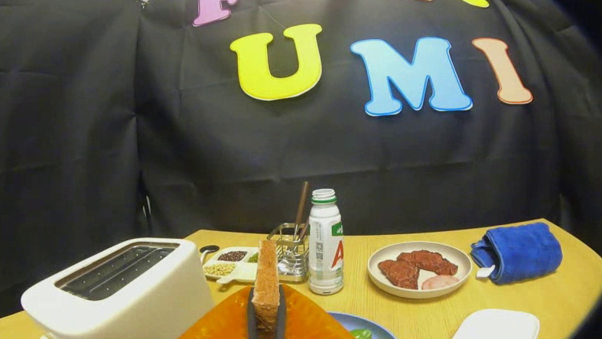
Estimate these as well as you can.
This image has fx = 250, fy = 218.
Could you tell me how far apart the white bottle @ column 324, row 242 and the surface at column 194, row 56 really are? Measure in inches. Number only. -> 37.0
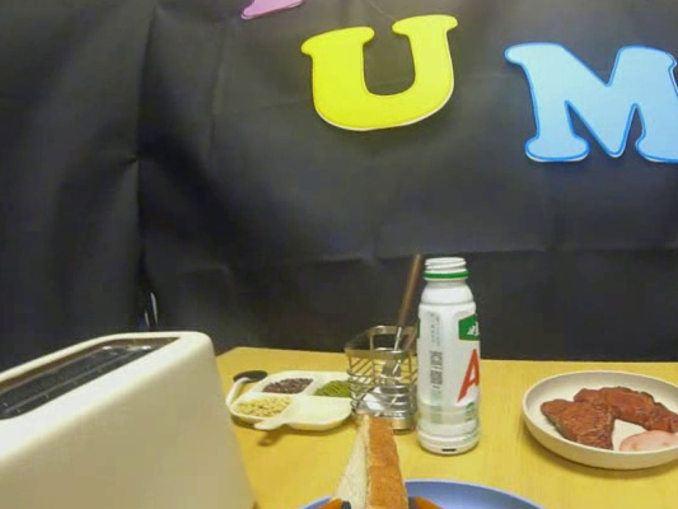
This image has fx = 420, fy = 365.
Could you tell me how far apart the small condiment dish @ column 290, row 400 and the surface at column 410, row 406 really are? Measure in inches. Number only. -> 6.4
